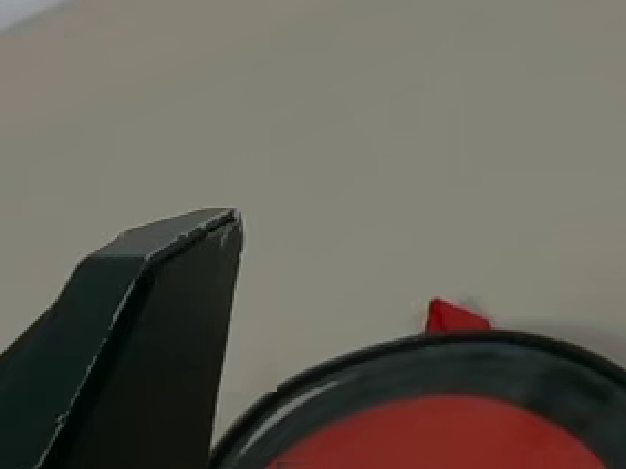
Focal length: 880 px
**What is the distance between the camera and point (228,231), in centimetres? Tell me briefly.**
Maybe 9.8 centimetres.

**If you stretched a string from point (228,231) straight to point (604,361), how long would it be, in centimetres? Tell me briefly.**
Just about 12.0 centimetres.

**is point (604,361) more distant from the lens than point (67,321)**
yes

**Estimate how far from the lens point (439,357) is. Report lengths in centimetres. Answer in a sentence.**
Its depth is about 21.3 centimetres.

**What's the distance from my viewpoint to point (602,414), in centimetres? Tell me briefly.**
About 18.1 centimetres from the camera.

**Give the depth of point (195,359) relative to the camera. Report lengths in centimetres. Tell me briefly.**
8.7 centimetres, roughly.

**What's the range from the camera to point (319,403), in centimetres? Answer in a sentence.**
Point (319,403) sits about 21.2 centimetres away.

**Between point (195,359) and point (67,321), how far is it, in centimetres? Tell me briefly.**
About 1.9 centimetres.

